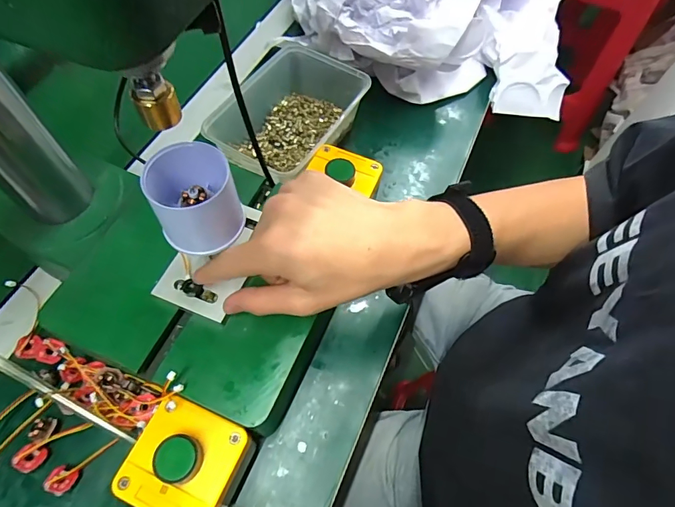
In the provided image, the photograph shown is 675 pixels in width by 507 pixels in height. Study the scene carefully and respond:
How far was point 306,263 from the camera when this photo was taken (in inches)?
9.96

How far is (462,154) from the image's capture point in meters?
0.505

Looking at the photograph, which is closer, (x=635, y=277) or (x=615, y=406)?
(x=615, y=406)

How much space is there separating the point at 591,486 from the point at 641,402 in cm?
5.4

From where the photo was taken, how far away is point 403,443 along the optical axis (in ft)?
1.722

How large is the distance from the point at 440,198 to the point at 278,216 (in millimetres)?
124

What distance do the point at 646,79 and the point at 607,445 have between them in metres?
1.504

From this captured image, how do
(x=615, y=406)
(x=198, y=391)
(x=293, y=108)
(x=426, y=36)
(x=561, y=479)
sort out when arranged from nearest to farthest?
(x=615, y=406) < (x=561, y=479) < (x=198, y=391) < (x=426, y=36) < (x=293, y=108)

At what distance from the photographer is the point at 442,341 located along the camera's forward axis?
2.067ft

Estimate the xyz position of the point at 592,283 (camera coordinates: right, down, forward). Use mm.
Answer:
(170, 20, 280)

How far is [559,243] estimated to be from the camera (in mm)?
327

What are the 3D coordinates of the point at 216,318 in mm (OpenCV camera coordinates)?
(-89, 48, 309)

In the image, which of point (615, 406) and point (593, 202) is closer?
point (615, 406)

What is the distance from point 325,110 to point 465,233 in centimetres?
28.1

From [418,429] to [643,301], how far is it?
37.9cm

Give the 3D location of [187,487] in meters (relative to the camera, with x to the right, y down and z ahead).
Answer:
(-0.096, 0.149, 0.267)

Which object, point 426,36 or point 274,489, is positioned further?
point 426,36

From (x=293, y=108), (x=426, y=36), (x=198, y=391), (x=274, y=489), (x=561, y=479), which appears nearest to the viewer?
(x=561, y=479)

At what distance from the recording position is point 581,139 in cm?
154.8

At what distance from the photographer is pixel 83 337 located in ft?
1.001

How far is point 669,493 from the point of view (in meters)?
0.172

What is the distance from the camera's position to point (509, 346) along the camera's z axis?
41.9 centimetres

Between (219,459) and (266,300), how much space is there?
0.108 m
